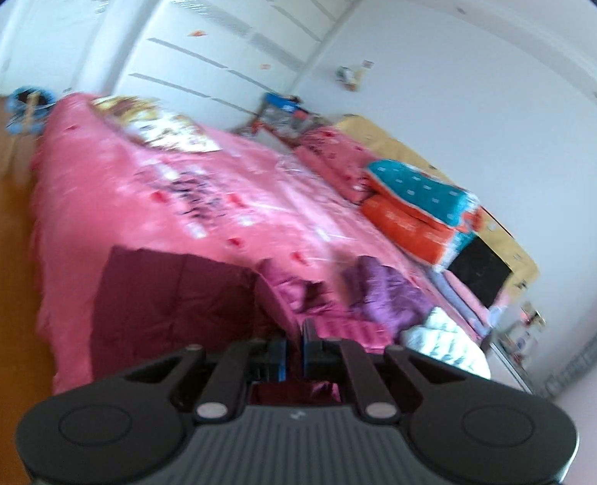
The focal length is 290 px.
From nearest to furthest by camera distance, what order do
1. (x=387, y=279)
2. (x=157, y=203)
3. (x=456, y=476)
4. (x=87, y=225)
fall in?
(x=456, y=476), (x=87, y=225), (x=157, y=203), (x=387, y=279)

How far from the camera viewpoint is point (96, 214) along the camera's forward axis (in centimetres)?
40.5

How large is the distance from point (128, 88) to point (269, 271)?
1979mm

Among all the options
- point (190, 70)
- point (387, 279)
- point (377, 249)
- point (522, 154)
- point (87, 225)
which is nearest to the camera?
point (87, 225)

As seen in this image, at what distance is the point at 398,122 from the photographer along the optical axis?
1.979 m

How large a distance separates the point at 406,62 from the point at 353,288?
6.955 feet

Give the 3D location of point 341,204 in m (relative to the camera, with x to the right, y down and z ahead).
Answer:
(0.231, -0.205, 1.502)

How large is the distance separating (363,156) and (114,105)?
53.49 inches

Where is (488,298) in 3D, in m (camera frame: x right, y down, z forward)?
(1.004, 0.280, 1.244)

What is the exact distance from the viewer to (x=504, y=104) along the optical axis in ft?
4.828

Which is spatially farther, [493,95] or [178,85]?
[178,85]

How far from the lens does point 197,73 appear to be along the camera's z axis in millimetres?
1863

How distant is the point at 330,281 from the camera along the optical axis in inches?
28.51

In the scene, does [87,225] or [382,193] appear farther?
[382,193]

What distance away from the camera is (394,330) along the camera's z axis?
62.5 cm

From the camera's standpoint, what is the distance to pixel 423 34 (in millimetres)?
1778

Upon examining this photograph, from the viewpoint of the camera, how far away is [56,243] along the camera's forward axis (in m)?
0.334

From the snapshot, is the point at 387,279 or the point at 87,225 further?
the point at 387,279

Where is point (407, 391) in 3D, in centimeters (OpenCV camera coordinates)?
(3.1, 4.2, 6.8)

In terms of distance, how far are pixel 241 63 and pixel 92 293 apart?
7.746ft

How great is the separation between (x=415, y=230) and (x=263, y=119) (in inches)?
71.01

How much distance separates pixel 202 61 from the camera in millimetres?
1814

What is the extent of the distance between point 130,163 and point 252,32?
1.991m
